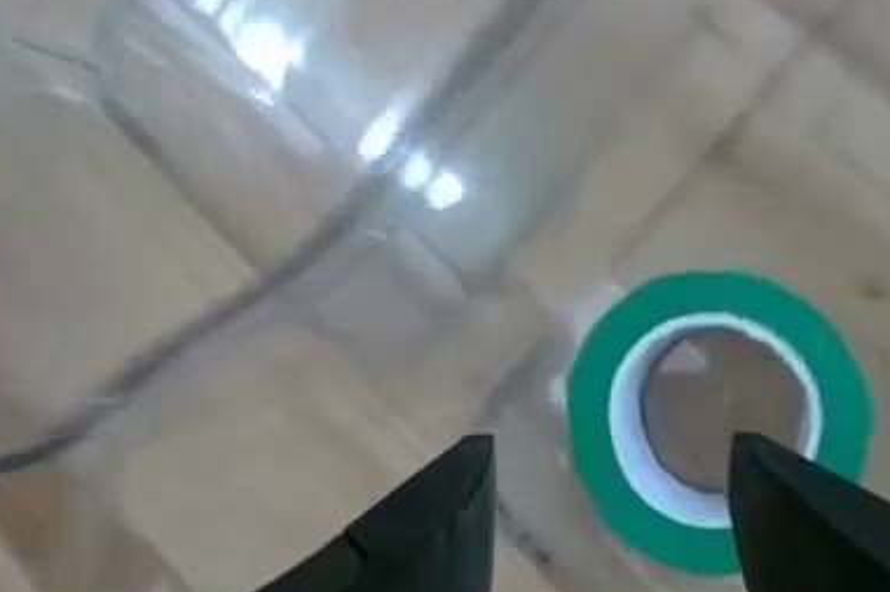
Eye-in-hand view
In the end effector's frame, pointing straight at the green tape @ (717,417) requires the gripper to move down.
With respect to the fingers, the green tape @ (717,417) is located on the right.
